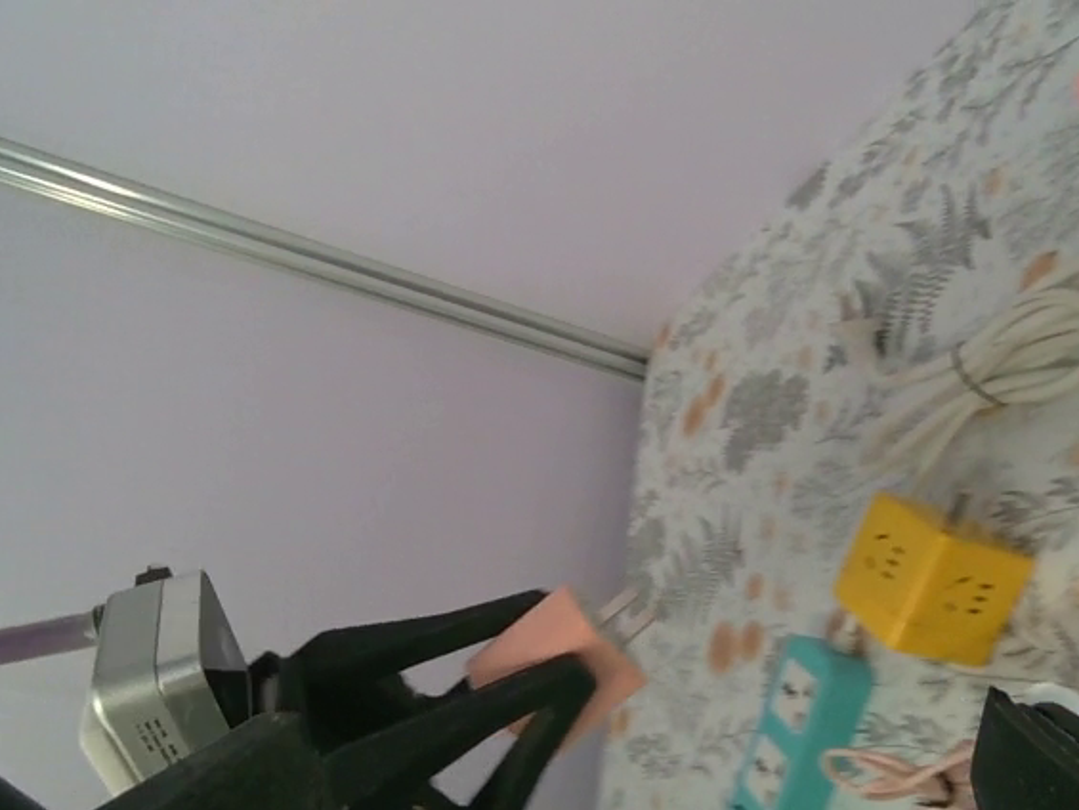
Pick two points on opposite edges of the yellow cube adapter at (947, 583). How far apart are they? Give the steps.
Physical size ≈ 7.7 cm
Edges: (855, 537), (1009, 614)
Apparent size = √((1009 − 855)² + (614 − 537)²) = 172 px
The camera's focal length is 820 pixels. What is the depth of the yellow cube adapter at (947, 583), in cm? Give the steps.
Depth = focal length × physical size / apparent size = 820 × 7.7 / 172 = 36.7 cm
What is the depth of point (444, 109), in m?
0.65
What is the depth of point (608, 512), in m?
0.90
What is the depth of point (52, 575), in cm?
66.2
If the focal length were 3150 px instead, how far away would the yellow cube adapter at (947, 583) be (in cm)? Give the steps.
Depth = focal length × physical size / apparent size = 3150 × 7.7 / 172 = 141.0 cm
